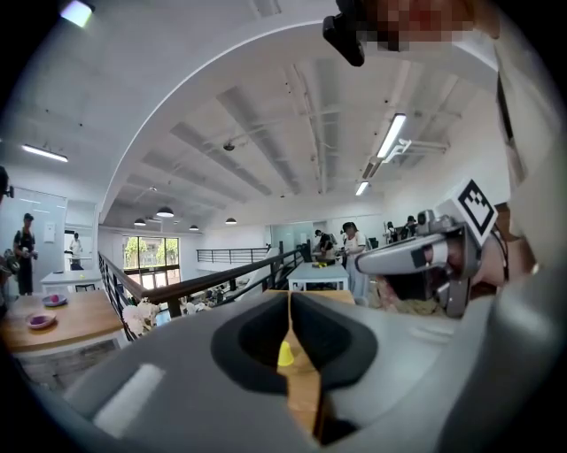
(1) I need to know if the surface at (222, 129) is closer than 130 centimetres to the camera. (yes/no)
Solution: no
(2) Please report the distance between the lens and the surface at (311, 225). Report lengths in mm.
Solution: about 6310 millimetres
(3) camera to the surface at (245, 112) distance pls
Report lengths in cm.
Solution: about 211.0 centimetres
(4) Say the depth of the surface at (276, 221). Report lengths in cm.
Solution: about 650.9 centimetres
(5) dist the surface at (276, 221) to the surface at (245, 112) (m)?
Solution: about 4.855 metres
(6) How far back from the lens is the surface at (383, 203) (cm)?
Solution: about 537.1 centimetres
